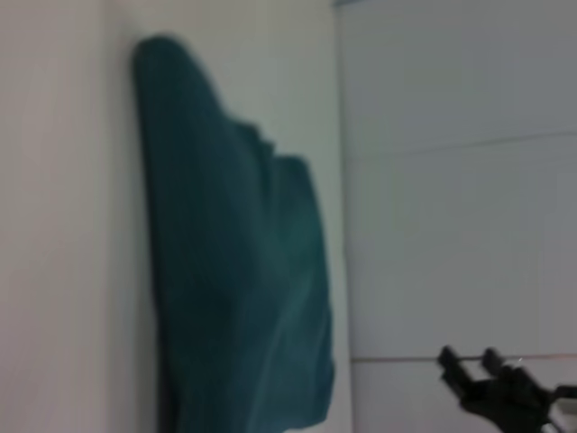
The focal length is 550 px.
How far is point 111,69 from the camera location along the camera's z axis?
0.27 m

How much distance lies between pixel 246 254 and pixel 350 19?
3.209ft

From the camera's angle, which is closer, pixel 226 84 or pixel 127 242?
pixel 127 242

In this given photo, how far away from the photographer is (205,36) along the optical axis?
403mm

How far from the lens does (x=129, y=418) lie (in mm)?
251

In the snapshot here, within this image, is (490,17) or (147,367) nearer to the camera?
(147,367)

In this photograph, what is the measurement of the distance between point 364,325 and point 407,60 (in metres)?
0.52

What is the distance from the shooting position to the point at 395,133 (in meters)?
1.02

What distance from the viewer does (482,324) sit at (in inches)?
33.49

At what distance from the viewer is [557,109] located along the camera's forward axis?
37.61 inches

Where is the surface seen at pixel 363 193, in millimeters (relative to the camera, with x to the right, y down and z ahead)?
(147, -49, 993)

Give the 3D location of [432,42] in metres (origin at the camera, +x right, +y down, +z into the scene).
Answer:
(0.290, -0.345, 1.073)

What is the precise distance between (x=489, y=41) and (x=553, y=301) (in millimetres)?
502

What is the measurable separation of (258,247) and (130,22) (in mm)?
136

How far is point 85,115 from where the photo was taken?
242mm

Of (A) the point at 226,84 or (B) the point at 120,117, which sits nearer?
(B) the point at 120,117

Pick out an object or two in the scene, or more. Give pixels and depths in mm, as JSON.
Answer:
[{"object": "dark teal slab", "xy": [234, 280], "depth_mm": 276}]

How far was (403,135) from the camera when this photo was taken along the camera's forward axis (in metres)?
1.02
